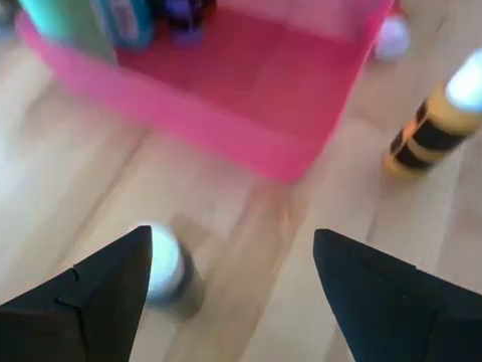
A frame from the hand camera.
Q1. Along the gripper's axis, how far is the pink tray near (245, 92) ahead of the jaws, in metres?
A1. 0.203 metres

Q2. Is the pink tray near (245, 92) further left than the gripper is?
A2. no

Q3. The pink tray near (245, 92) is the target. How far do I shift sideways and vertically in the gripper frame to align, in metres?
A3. right: 0.025 metres; up: 0.033 metres

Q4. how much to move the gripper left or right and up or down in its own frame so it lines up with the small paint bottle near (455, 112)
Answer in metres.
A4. right: 0.128 metres; up: 0.032 metres

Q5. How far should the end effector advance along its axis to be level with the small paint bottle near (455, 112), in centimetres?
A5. 8.5 centimetres

